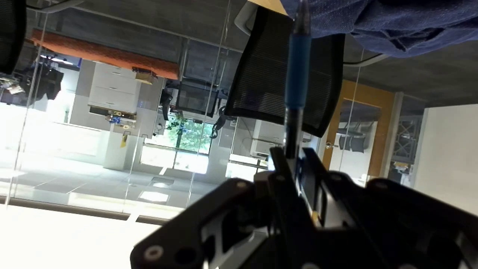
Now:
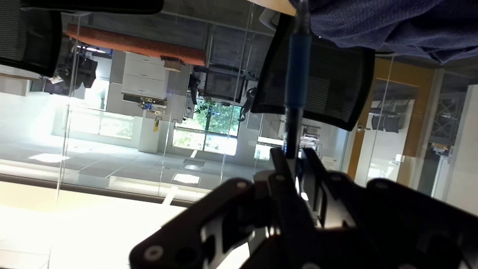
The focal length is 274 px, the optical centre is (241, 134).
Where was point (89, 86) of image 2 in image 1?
[53, 97]
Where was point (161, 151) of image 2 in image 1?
[128, 168]
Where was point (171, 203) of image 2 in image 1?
[136, 220]
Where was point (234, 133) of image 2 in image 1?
[205, 151]
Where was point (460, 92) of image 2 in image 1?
[417, 115]
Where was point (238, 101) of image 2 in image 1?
[210, 116]
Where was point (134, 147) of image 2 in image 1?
[98, 164]
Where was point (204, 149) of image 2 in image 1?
[173, 167]
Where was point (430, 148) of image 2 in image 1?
[392, 167]
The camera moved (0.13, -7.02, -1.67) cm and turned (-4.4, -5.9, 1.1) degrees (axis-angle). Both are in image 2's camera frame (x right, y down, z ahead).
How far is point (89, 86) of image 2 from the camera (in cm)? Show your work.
Same point in image 1: (53, 97)
Lens distortion: small
Corrected for the turn = (53, 97) rotated by (4.4, 5.9, -1.1) degrees = (89, 81)
Shift in y = 81 - 86 = -5 px, too small to triangulate
Depth by eye ≈ 503.1 cm
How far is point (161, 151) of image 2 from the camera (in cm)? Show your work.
Same point in image 1: (128, 168)
Lens distortion: small
Corrected for the turn = (128, 168) rotated by (4.4, 5.9, -1.1) degrees = (161, 148)
Shift in y = 148 - 151 = -3 px, too small to triangulate
Depth by eye ≈ 557.4 cm
